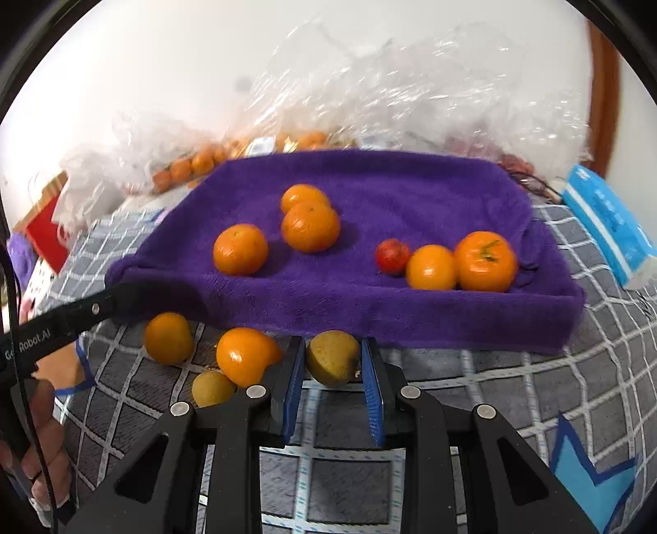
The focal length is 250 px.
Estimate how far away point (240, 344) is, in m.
0.115
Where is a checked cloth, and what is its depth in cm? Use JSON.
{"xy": [513, 390], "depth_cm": 10.5}
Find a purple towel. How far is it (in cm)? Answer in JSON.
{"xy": [370, 197], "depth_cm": 23.9}
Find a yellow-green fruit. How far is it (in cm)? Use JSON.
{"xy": [333, 366], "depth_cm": 10.4}
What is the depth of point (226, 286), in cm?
13.1
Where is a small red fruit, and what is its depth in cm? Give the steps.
Location: (392, 256)
Edges: (386, 273), (397, 240)
Apparent size = √((397 - 386)² + (273 - 240)²) = 35 px
Actual size ≈ 2.3 cm
Distance = focal length × actual size / apparent size = 250 × 2.3 / 35 = 16.4 cm
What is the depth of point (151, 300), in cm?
15.0
